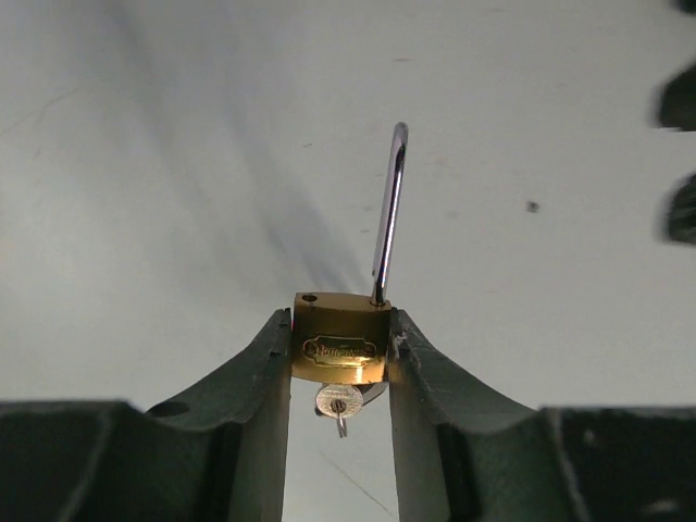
**Question:** Camera-to-surface at (221, 108) range (millimeters)?
**Answer:** 244 millimeters

**Question:** Estimate how far from the lens the surface at (504, 390) is. (Unit: millimeters)
**Answer:** 257 millimeters

**Question:** Compute the norm of the vector from the surface at (621, 83) to the surface at (438, 113). (Unit: millimeters)
**Answer:** 96 millimeters

**Question:** Kindly provide the distance between the surface at (221, 108) and the surface at (504, 390). (Unit: millimeters)
**Answer:** 215 millimeters

**Question:** distance from the surface at (162, 157) to the surface at (343, 500) (millimeters)?
**Answer:** 215 millimeters

**Question:** How far back from the lens is the surface at (343, 500) (millimeters)?
**Answer:** 266 millimeters

**Question:** Who's farther from the camera here, the surface at (621, 83) or the surface at (600, 451)?
**Answer:** The surface at (621, 83)

